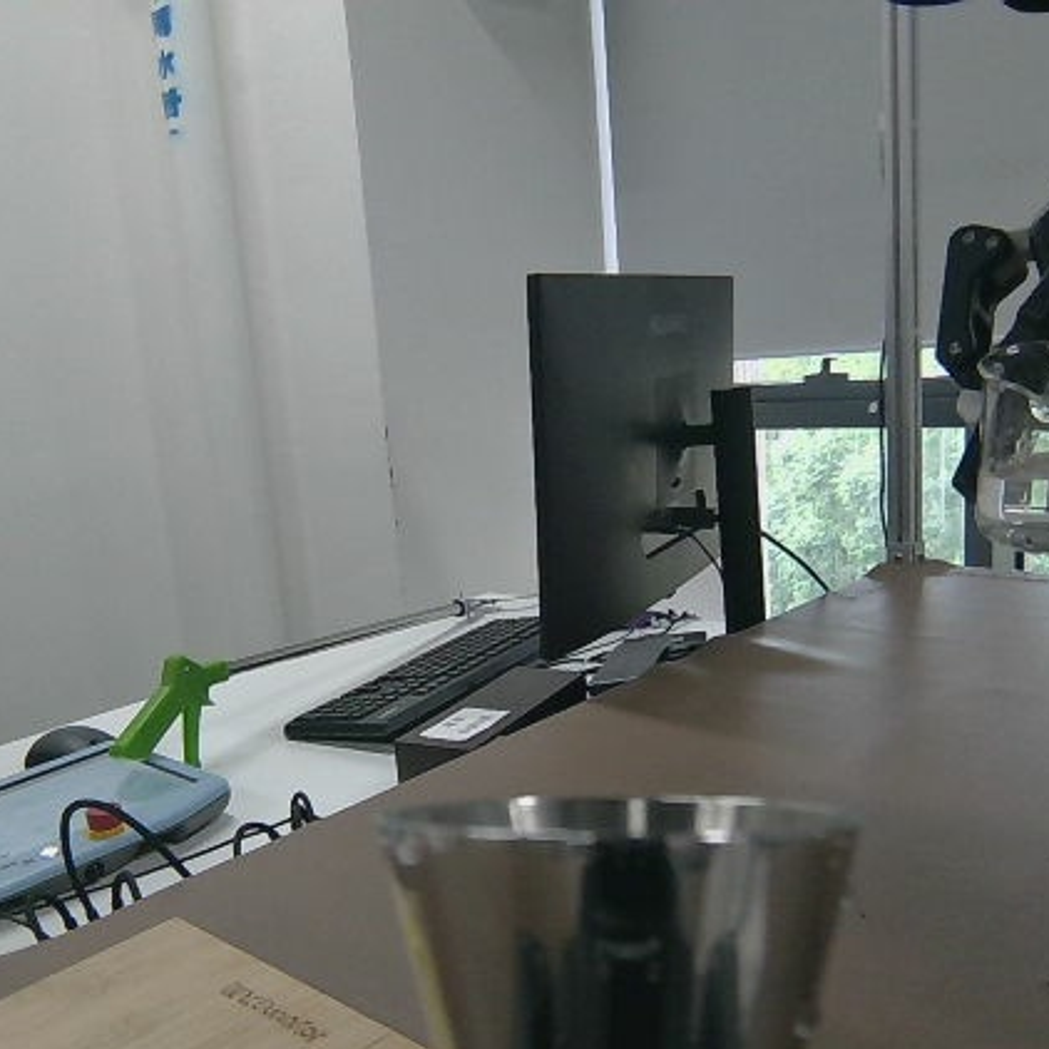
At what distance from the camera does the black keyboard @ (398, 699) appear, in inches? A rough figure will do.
Looks like 49in.
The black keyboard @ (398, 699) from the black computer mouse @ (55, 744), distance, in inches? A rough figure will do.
It comes to 14in.
